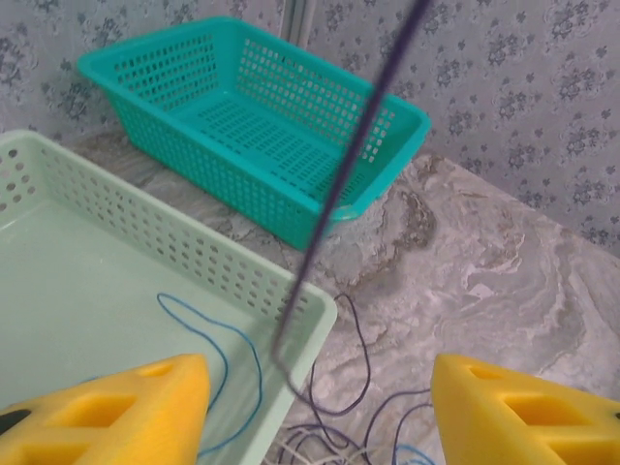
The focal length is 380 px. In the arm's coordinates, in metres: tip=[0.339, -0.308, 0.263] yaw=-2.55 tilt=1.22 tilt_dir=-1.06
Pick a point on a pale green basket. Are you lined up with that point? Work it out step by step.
Pale green basket: at (97, 291)
Where the gripper would land, going straight down: below the picture
Gap right in the picture ~ -0.159 m
Gap up in the picture ~ 0.161 m
Picture right, in the arm's axes = (cos(yaw), sin(yaw)) = (cos(-2.55), sin(-2.55)) = (-0.830, -0.558)
Picture up, in the arm's axes = (-sin(yaw), cos(yaw)) = (0.558, -0.830)
Move = gap right * picture right + gap up * picture up = -0.159 * (-0.830, -0.558) + 0.161 * (0.558, -0.830) = (0.222, -0.045) m
Goal = tip + move = (0.339, -0.308) + (0.222, -0.045) = (0.561, -0.353) m
Distance to move = sqrt(0.222**2 + (-0.045)**2) = 0.227 m
Lined up (within 0.02 m)? 0.227 >= 0.02, so no
